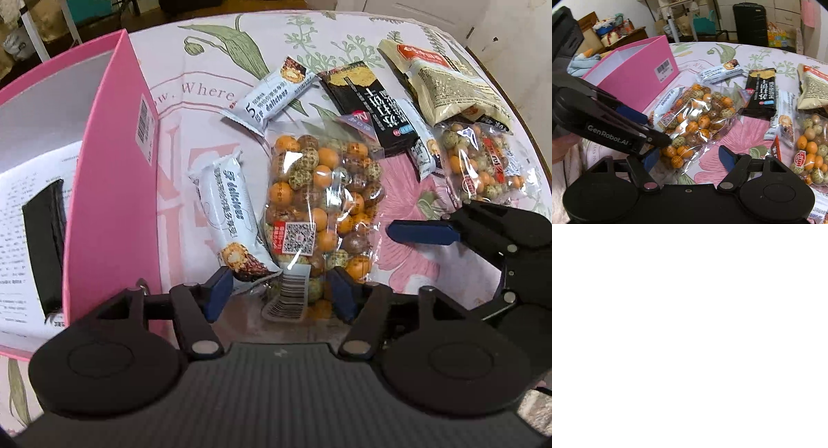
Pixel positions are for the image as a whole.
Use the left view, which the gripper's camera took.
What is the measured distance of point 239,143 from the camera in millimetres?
217

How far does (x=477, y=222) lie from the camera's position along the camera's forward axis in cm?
14.7

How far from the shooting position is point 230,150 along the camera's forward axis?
21.3 cm

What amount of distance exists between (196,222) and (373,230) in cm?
13.7

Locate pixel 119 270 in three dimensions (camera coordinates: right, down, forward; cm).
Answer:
(-8.1, 2.9, 11.0)

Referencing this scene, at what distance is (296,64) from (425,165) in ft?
0.513

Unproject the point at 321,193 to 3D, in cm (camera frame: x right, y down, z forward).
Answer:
(2.7, -1.3, 17.0)

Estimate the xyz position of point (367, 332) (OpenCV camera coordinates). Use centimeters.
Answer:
(2.6, 3.5, 6.8)

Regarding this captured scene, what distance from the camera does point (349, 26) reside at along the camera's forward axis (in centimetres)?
31.5

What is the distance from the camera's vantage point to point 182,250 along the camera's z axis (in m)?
0.180

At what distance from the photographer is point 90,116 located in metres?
0.091

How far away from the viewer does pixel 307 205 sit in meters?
0.168

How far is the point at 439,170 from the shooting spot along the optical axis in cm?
21.8

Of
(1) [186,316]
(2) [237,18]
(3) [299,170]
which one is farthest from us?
(2) [237,18]

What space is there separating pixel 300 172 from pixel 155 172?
118 mm

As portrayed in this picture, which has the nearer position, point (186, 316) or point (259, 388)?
point (259, 388)

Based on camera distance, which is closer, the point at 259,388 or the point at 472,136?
the point at 259,388

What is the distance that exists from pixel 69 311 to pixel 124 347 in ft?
0.115

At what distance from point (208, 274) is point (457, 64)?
0.407m

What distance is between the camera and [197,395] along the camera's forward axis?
0.042 m

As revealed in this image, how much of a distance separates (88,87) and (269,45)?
0.216 m

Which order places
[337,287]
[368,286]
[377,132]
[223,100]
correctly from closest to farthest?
1. [368,286]
2. [337,287]
3. [377,132]
4. [223,100]

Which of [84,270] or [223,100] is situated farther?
[223,100]
